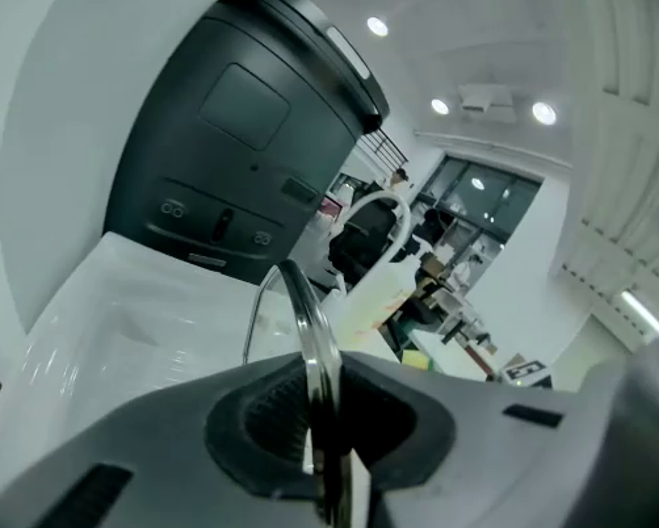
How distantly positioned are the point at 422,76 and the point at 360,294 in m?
5.04

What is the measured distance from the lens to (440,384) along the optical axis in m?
0.06

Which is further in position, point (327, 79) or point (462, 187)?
point (462, 187)

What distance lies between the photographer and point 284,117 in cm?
35.1

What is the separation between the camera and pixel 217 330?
310 millimetres

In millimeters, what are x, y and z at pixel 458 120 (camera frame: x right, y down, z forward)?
(3167, -3398, 3623)

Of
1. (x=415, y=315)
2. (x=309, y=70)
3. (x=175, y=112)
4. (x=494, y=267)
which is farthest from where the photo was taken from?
(x=494, y=267)

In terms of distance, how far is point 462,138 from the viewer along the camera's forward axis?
4129 mm

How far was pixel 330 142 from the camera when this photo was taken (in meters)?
0.45

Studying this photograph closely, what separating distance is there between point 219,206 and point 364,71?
1.417 ft

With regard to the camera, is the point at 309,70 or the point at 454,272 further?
the point at 454,272

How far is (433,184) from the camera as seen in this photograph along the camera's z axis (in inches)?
218.76

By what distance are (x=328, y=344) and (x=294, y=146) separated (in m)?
0.44

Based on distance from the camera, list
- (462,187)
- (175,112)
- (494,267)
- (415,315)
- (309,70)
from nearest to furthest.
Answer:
(175,112) < (309,70) < (415,315) < (494,267) < (462,187)

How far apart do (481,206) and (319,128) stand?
5553 millimetres

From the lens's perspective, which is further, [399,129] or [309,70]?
[399,129]

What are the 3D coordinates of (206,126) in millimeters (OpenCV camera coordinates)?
(-231, -258, 286)

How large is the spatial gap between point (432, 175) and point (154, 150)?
6.97 metres

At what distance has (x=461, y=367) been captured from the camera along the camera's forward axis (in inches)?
35.14

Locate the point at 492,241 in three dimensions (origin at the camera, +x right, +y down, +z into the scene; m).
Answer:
(3.807, -0.481, 3.886)

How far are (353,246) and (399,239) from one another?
1.30 metres

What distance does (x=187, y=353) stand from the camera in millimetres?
269

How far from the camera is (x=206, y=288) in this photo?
0.32 m
